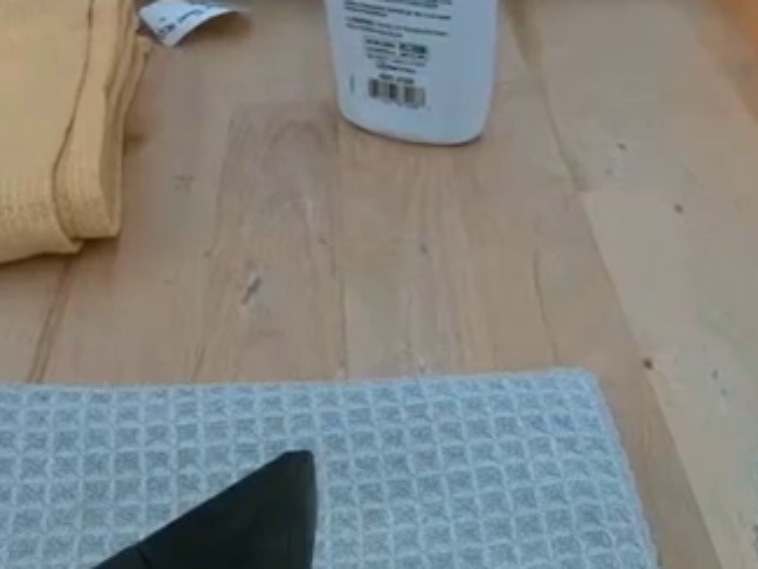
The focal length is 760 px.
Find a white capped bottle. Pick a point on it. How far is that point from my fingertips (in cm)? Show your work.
Where the fingertips would meet: pixel (549, 487), depth ≈ 10.9 cm
White capped bottle: pixel (404, 31), depth ≈ 29.0 cm
Forward = object depth - fingertip depth = 29.0 - 10.9 = 18.1 cm
Right of the fingertips ≈ -3.8 cm
Down from the fingertips ≈ -14.4 cm
Total distance = √(forward² + right² + down²) = √(18.1² + (-3.8)² + (-14.4)²) = 23.4 cm
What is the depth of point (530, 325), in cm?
25.3
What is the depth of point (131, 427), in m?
0.19
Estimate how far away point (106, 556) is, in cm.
17.1
